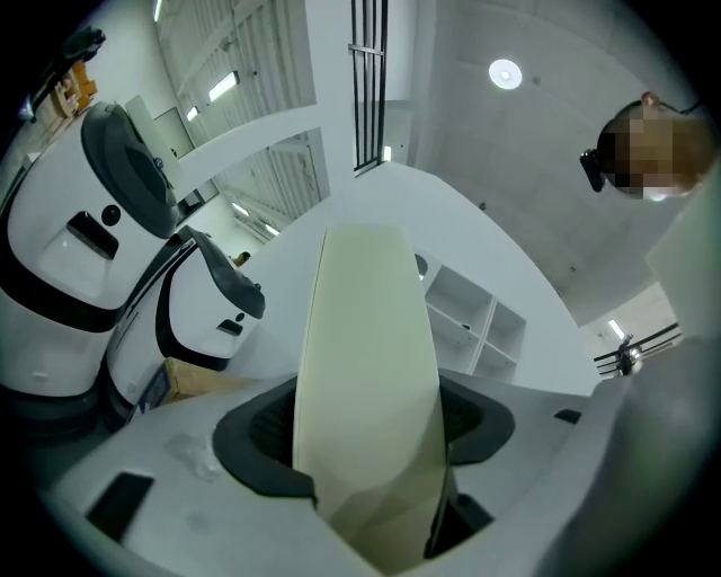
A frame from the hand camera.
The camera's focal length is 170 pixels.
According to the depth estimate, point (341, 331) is 0.1 meters from the camera.
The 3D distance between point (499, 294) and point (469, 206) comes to 1.2 meters.
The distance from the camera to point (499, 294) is 1.2 meters.
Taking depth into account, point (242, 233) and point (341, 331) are 5.4 meters apart.
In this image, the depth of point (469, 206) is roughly 1.8 meters.
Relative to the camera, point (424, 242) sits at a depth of 1.4 meters.
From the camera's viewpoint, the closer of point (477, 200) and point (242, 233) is point (477, 200).
